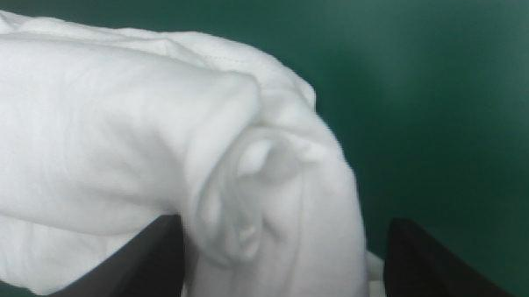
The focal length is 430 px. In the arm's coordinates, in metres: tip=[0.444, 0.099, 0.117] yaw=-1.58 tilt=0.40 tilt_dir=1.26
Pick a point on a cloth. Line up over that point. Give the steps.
Cloth: at (132, 125)
Going straight down, the gripper lands at: (284, 247)
Error right in the picture ~ -0.035 m
Error up in the picture ~ 0.036 m
Picture right, in the arm's axes = (cos(yaw), sin(yaw)) = (cos(-1.58), sin(-1.58)) = (-0.009, -1.000)
Picture up, in the arm's axes = (-sin(yaw), cos(yaw)) = (1.000, -0.009)
Move = error right * picture right + error up * picture up = -0.035 * (-0.009, -1.000) + 0.036 * (1.000, -0.009) = (0.036, 0.035) m
Goal = tip + move = (0.444, 0.099) + (0.036, 0.035) = (0.480, 0.134) m
Length of the move = sqrt(0.036**2 + 0.035**2) = 0.050 m
Lined up to begin with (within 0.02 m)? 0.050 >= 0.02, so no
